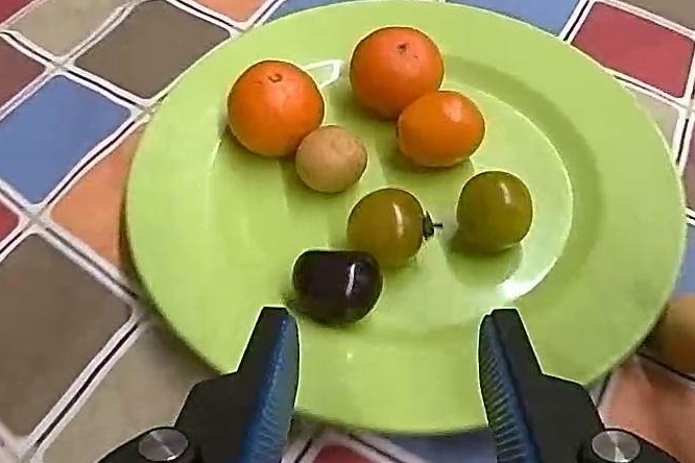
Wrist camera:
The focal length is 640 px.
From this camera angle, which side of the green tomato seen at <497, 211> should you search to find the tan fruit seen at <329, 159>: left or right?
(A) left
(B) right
A
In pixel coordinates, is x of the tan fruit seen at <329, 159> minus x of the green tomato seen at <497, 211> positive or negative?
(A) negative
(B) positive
A
